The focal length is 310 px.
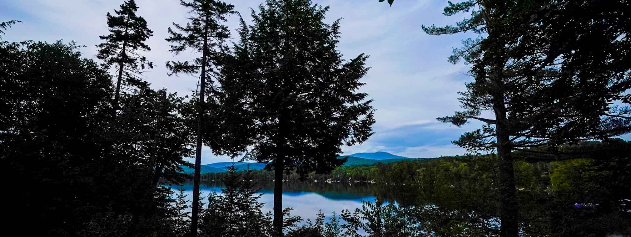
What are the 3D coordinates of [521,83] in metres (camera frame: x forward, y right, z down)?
(10.17, 6.28, -1.10)

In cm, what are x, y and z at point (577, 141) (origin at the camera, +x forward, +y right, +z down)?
(653, 503, 44)

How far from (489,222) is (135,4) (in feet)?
75.3

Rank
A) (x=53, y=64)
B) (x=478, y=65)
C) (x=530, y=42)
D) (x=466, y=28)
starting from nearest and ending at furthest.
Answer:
(x=530, y=42)
(x=478, y=65)
(x=466, y=28)
(x=53, y=64)

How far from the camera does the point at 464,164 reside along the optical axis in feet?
52.0

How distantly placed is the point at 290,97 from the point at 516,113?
770cm

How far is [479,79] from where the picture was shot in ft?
36.4

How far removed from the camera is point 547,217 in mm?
9474

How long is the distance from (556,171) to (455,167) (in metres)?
12.8

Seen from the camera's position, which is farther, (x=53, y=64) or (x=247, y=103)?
(x=53, y=64)

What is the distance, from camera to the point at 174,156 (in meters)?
18.4

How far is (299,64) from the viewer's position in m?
14.1

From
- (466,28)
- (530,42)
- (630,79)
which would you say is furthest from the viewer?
(466,28)

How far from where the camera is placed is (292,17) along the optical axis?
15.2 m

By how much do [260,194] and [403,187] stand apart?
6231 mm

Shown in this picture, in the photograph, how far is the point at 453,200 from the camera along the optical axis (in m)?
11.4

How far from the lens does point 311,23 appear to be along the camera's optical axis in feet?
50.9

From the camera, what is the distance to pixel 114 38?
19080 mm

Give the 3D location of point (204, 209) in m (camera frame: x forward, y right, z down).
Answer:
(14.23, -5.25, 4.26)

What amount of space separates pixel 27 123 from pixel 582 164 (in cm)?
2128

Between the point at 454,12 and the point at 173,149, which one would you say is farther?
the point at 173,149

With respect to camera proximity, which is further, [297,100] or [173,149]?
[173,149]

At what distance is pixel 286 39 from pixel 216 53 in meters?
3.46
